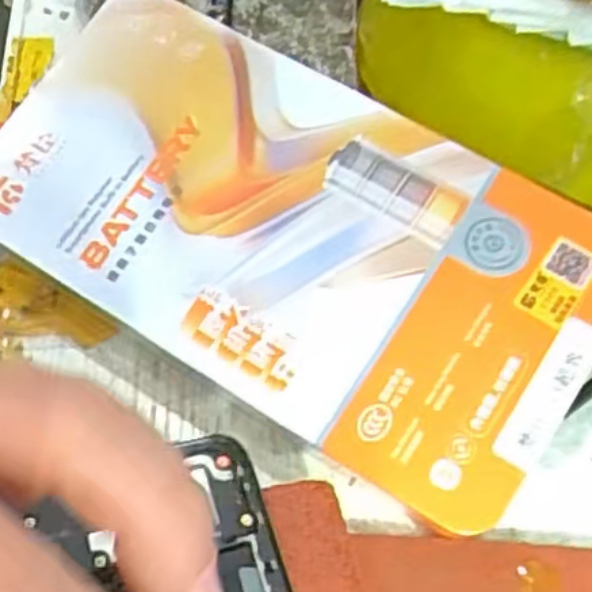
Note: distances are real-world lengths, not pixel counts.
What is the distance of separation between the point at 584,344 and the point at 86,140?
0.470 feet

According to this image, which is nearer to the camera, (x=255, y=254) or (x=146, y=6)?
(x=255, y=254)

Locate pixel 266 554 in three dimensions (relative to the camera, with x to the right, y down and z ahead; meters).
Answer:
(-0.006, 0.052, 0.172)

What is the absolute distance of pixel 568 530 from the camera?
0.737 ft

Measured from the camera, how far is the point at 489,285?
0.23m

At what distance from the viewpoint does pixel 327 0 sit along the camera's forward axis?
0.30 meters

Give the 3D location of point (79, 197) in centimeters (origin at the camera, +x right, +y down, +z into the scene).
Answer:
(-6.0, -2.7, 23.8)

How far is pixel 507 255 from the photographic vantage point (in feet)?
0.75

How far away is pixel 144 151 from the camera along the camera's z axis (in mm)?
242

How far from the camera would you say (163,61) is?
253 millimetres

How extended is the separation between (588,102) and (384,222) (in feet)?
0.20

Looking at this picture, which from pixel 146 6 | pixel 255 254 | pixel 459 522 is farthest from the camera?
pixel 146 6

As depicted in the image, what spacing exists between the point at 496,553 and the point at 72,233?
5.40 inches

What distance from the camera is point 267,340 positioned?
222 millimetres

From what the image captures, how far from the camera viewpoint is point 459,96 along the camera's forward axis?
25.9cm

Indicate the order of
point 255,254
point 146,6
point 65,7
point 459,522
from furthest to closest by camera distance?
point 65,7 > point 146,6 > point 255,254 > point 459,522

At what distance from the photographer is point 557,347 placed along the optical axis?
0.22 meters

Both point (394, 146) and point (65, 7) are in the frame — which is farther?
point (65, 7)

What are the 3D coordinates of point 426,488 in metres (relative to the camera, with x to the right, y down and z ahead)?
(0.031, 0.046, 0.208)

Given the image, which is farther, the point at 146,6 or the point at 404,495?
the point at 146,6

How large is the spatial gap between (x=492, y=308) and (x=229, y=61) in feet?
0.33

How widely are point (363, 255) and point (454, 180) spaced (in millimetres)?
31
